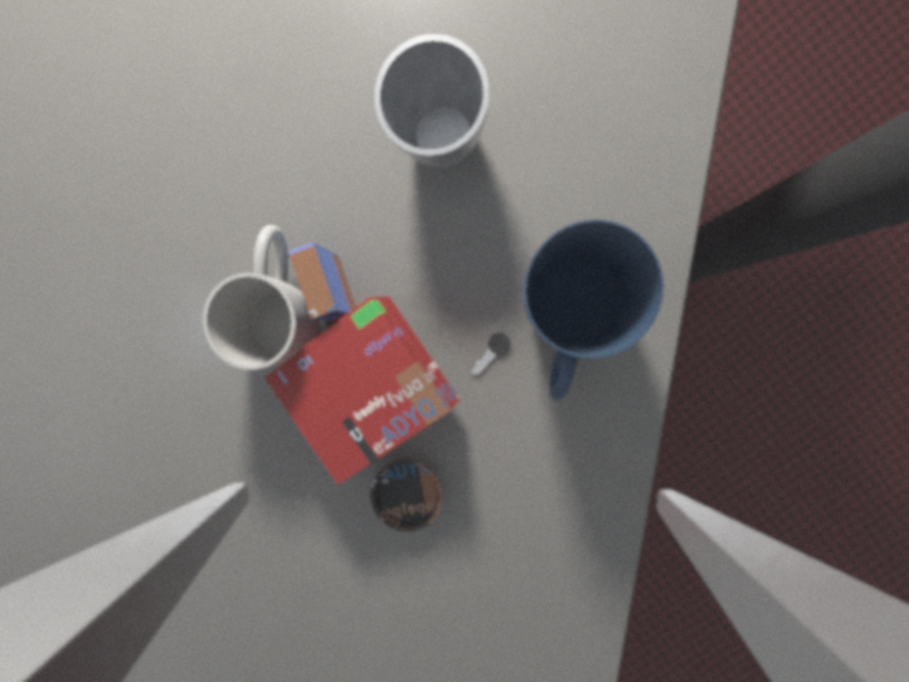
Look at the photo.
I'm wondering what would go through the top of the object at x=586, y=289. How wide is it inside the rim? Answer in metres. 0.084
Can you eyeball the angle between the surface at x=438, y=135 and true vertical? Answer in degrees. 90
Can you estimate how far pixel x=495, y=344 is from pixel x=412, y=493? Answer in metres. 0.147
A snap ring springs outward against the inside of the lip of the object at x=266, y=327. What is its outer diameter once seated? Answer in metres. 0.066
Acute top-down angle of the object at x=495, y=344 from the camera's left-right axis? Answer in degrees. 57
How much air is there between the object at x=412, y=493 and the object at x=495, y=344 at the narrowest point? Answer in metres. 0.087
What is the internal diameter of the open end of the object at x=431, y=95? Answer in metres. 0.070
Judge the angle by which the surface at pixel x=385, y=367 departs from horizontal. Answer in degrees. 8
